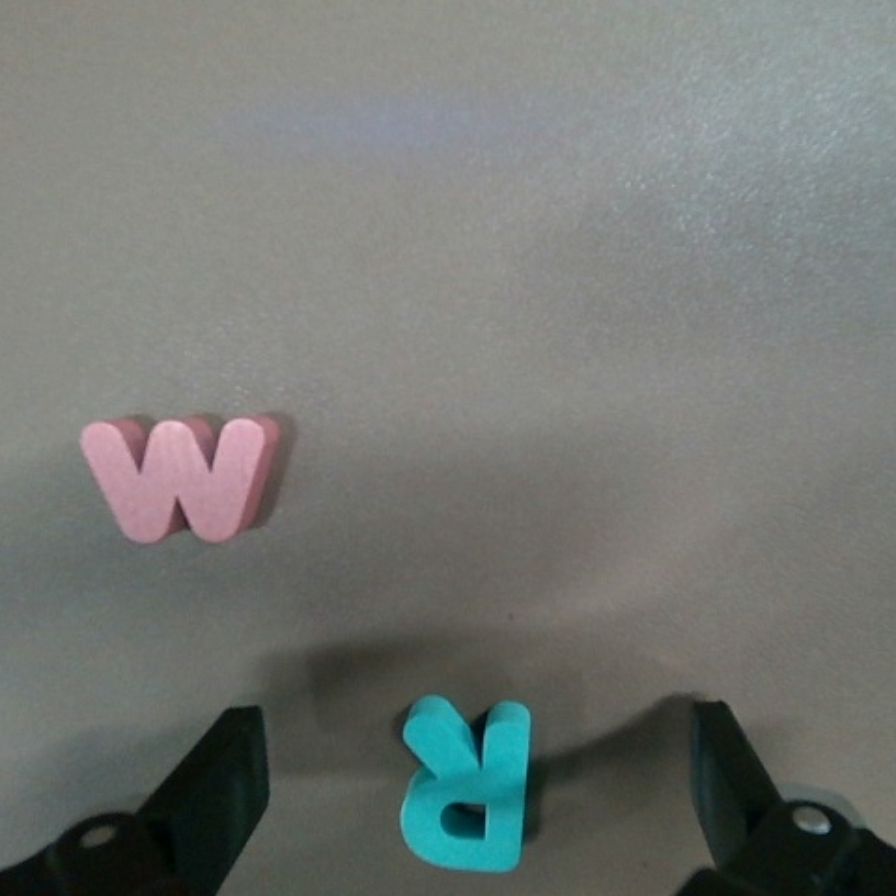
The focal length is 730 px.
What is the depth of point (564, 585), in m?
0.15
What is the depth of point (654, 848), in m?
0.15
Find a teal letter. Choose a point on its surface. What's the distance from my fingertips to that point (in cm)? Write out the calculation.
Where the fingertips would meet: pixel (479, 714), depth ~ 16.4 cm
Teal letter: pixel (467, 798), depth ~ 14.6 cm
Forward = object depth - fingertip depth = 14.6 - 16.4 = -1.8 cm
Right of the fingertips ~ -0.1 cm
Down from the fingertips ~ 1.1 cm
Straight-line distance = sqrt(forward**2 + right**2 + down**2) = sqrt((-1.8)**2 + (-0.1)**2 + 1.1**2) = 2.1 cm
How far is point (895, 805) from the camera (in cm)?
15.2
